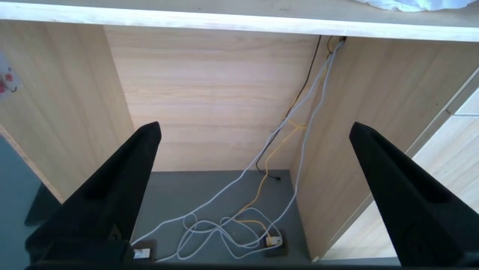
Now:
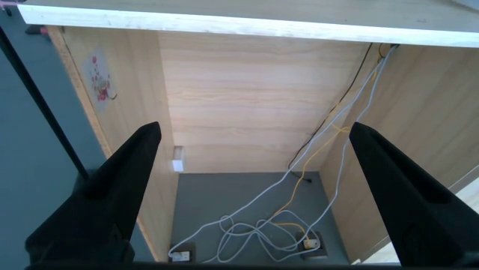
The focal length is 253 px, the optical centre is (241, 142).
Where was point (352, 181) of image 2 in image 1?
[312, 178]
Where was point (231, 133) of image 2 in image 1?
[194, 131]
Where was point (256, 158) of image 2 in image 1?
[223, 156]
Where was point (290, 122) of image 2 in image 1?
[251, 119]
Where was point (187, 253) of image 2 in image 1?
[148, 250]
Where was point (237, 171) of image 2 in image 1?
[207, 169]
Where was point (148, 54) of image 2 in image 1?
[86, 50]
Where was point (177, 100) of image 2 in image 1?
[135, 97]
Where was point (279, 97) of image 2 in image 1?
[236, 94]
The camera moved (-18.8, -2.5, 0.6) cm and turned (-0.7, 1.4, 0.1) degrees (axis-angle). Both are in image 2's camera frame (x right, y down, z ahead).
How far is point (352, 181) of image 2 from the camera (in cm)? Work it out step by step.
Same point in image 1: (312, 178)
Lens distortion: small
Corrected for the turn = (312, 178) rotated by (0.7, -1.4, -0.1) degrees = (305, 175)
Disparity in x = 305 − 352 = -47 px
Pixels from centre = 305 − 241 = 64 px
Depth = (focal length × move right − pixels from centre × move ahead) ÷ disparity = (253 × (-18.8) − 64 × 0.6) ÷ (-47) = (-4756.4 − 38.4) ÷ (-47) = -4794.8 ÷ (-47) = 102.0 cm
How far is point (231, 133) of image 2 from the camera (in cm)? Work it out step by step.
Same point in image 1: (194, 131)
Lens distortion: small
Corrected for the turn = (194, 131) rotated by (0.7, -1.4, -0.1) degrees = (188, 128)
Disparity in x = 188 − 231 = -43 px
Pixels from centre = 188 − 241 = -53 px
Depth = (focal length × move right − pixels from centre × move ahead) ÷ disparity = (253 × (-18.8) − (-53) × 0.6) ÷ (-43) = (-4756.4 − (-31.8)) ÷ (-43) = -4724.6 ÷ (-43) = 109.9 cm
